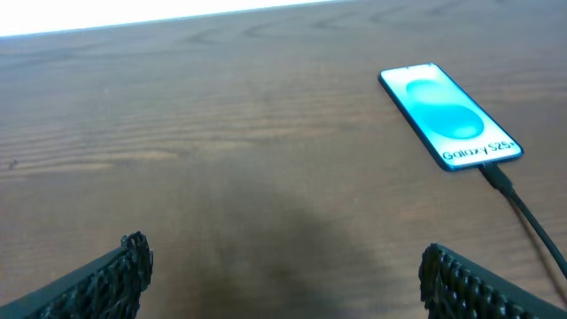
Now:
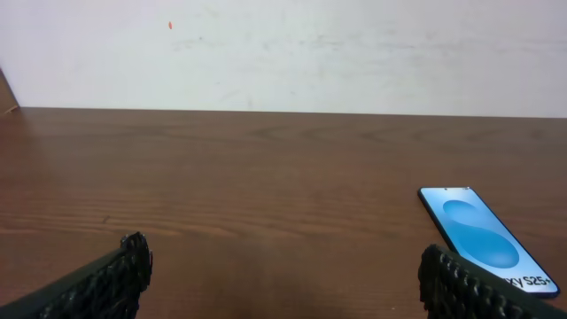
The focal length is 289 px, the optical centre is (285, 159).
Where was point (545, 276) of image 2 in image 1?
[509, 140]
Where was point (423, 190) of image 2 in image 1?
[383, 73]
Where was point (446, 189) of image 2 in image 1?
[408, 68]
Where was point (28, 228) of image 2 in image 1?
out of view
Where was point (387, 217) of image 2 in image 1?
[346, 108]
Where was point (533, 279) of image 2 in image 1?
[498, 144]
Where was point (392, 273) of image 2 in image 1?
[355, 164]
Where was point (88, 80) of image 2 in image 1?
out of view
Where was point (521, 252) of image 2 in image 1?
[486, 121]
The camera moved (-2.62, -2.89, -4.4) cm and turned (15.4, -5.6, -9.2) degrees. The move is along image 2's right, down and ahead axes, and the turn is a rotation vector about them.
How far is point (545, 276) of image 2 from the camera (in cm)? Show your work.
Match in image 1: (509, 140)
Lens distortion: small
Corrected for the turn = (509, 140) rotated by (-15.4, 5.6, 9.2) degrees = (562, 264)
Shift in x = 562 - 545 = 17 px
Pixels from centre = 562 - 285 = 277 px
Depth = (focal length · move right - pixels from centre · move ahead) / shift = (289 · (-2.62) - 277 · (-4.4)) / 17 = (-757.18 - (-1218.8)) / 17 = 461.62 / 17 = 27.2 cm
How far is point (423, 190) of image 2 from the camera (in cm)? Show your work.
Match in image 1: (383, 73)
Lens distortion: small
Corrected for the turn = (383, 73) rotated by (-15.4, 5.6, 9.2) degrees = (418, 170)
Shift in y = 170 - 190 = -20 px
Pixels from centre = 170 - 159 = 11 px
Depth = (focal length · move down - pixels from centre · move ahead) / shift = (289 · (-2.89) - 11 · (-4.4)) / (-20) = (-835.21 - (-48.4)) / (-20) = -786.81 / (-20) = 39.3 cm
